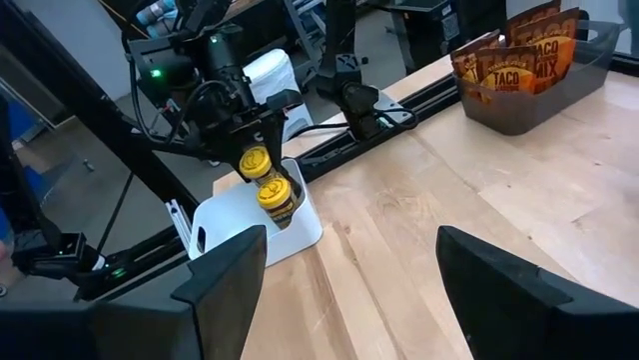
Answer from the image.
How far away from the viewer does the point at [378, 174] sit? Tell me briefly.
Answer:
Maybe 55.4 centimetres.
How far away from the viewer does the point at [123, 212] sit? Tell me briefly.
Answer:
Maybe 275.1 centimetres.
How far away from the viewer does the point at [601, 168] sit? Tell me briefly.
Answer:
Maybe 39.3 centimetres.
